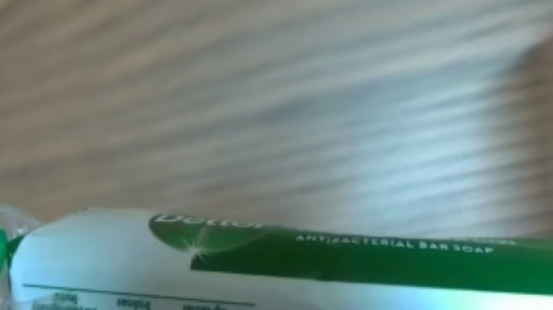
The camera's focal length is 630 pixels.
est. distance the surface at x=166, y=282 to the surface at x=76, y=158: 0.18 m
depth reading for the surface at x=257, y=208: 0.23 m
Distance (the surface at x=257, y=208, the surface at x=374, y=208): 0.04 m
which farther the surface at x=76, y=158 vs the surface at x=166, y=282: the surface at x=76, y=158
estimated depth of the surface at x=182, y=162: 0.24 m
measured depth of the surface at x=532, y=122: 0.23 m
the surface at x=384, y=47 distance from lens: 0.24 m
